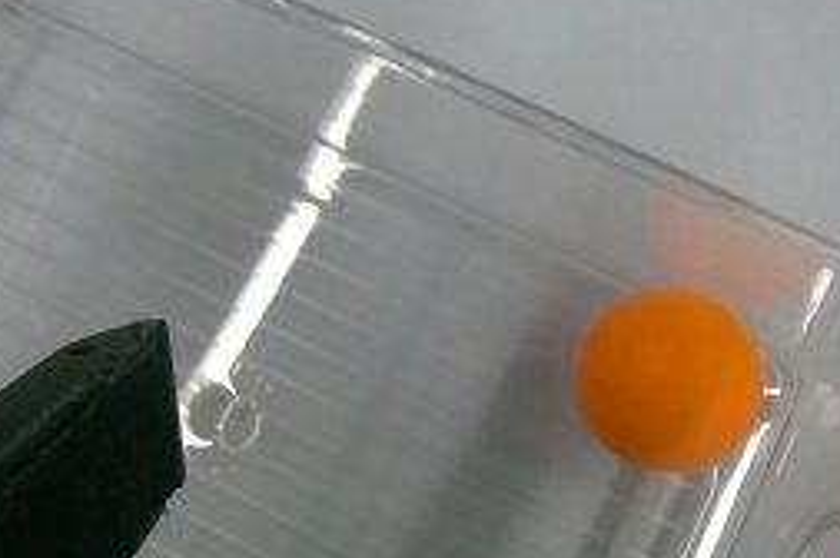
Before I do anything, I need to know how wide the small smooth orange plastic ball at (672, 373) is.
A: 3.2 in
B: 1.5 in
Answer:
B: 1.5 in
